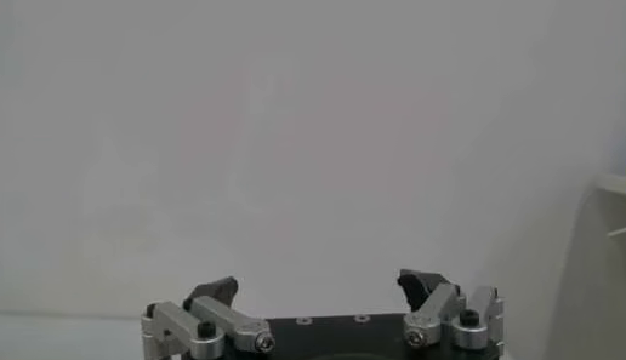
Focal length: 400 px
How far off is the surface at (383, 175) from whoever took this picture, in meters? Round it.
0.50 m
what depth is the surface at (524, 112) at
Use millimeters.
491 mm
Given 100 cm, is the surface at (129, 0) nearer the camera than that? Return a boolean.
true
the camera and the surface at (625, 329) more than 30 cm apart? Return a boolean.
true
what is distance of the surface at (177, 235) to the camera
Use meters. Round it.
0.51 m
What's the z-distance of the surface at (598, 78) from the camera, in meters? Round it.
0.49 m
